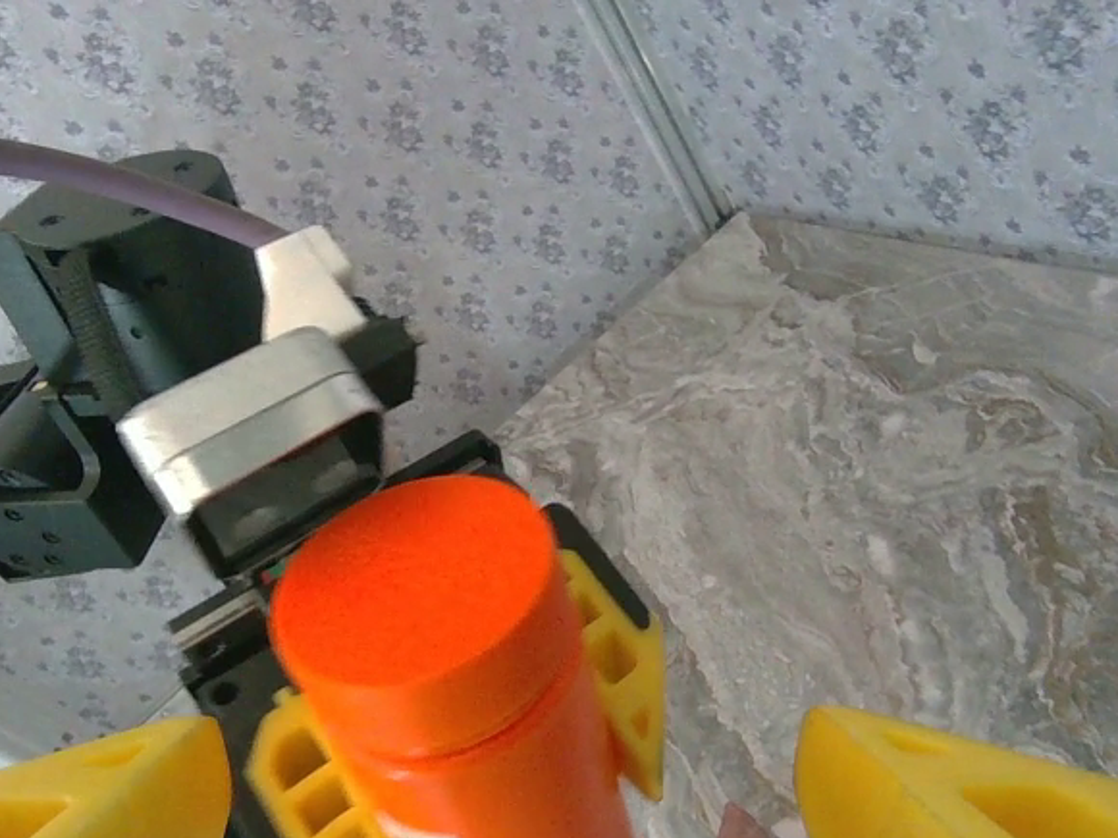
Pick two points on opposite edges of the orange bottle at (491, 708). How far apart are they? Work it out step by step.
Actual size ≈ 4.6 cm
Opposite edges: (340, 756), (590, 678)
Size in the image = √((590 − 340)² + (756 − 678)²) = 262 px
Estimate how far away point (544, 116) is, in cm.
79.2
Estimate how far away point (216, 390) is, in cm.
13.3
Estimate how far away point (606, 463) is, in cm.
68.9
